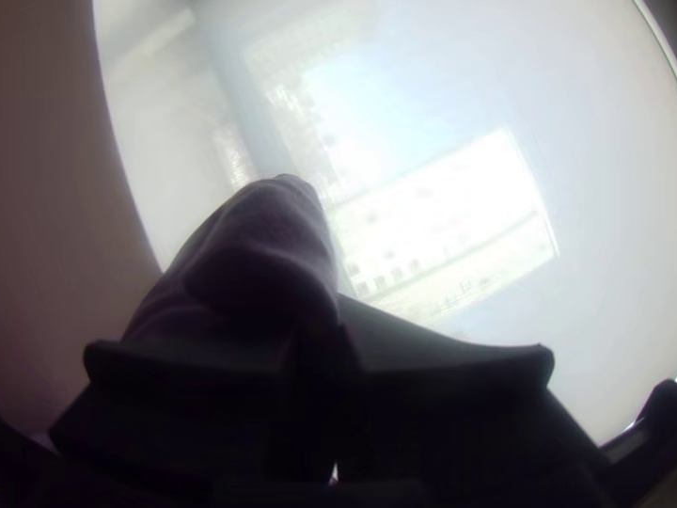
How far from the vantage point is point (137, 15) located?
461 mm

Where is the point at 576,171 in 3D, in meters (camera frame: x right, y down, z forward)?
(0.465, -0.141, 0.486)

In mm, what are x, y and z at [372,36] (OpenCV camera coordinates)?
(66, -381, 475)

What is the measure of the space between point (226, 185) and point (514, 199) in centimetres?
49.2

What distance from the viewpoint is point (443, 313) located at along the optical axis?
524 mm

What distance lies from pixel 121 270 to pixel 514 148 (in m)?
0.621

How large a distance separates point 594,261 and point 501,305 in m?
0.239

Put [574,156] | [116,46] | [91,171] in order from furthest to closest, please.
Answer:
[574,156] → [116,46] → [91,171]

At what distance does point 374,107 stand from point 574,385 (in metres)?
0.709

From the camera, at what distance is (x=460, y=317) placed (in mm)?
524

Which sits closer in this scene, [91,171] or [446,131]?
[91,171]

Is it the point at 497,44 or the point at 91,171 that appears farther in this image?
the point at 497,44

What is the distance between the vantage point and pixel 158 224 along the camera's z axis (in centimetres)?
41.0

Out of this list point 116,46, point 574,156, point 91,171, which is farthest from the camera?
point 574,156

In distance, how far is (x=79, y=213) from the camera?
0.863ft

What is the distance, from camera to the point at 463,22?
1.527 feet

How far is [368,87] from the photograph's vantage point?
48.6 centimetres

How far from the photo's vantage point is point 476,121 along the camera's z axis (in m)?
0.485

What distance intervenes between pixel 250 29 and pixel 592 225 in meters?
0.767

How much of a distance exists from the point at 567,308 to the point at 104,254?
0.751 metres

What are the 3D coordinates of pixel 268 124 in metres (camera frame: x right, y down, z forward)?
(-0.115, -0.212, 0.494)

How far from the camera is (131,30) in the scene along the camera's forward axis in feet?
1.519

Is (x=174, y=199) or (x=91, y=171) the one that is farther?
(x=174, y=199)
